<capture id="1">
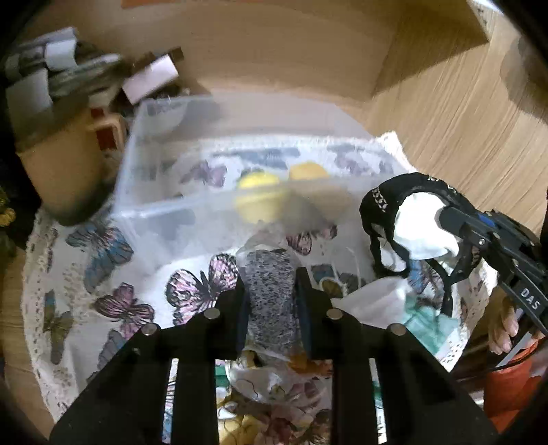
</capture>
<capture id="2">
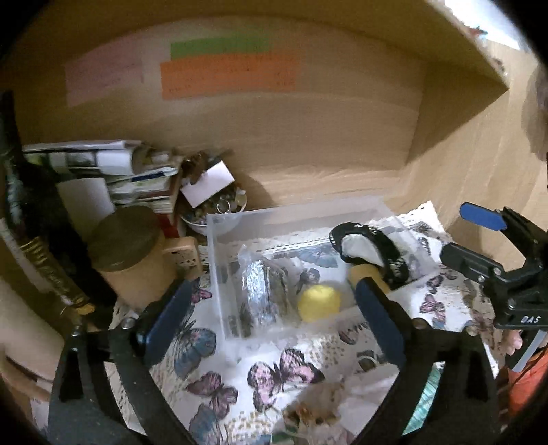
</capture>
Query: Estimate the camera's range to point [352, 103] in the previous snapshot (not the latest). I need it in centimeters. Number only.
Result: 42
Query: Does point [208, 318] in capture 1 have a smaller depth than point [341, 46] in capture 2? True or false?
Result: true
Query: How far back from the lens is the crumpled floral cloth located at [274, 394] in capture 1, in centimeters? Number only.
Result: 9
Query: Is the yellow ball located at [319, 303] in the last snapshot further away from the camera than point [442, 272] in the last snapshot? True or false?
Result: false
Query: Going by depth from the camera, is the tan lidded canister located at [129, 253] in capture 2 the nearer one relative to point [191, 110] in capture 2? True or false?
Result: true
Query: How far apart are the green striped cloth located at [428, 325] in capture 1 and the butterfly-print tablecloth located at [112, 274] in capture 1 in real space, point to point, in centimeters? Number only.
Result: 27
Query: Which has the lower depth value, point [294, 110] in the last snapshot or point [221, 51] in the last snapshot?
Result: point [221, 51] in the last snapshot
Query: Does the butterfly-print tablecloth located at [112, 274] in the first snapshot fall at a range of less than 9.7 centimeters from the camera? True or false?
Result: false
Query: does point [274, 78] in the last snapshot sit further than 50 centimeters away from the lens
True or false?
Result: false
